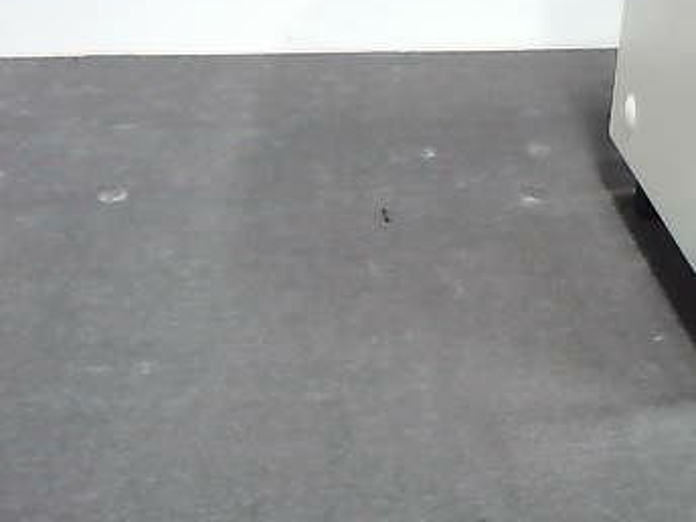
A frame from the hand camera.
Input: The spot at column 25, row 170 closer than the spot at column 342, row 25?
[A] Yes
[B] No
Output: A
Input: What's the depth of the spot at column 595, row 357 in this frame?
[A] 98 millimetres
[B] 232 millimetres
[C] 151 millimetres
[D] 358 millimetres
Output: D
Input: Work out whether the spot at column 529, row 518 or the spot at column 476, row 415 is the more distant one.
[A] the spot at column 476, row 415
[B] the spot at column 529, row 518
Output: A
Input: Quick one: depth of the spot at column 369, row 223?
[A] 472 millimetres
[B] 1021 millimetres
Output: A
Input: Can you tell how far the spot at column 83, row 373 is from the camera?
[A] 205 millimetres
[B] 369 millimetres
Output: B
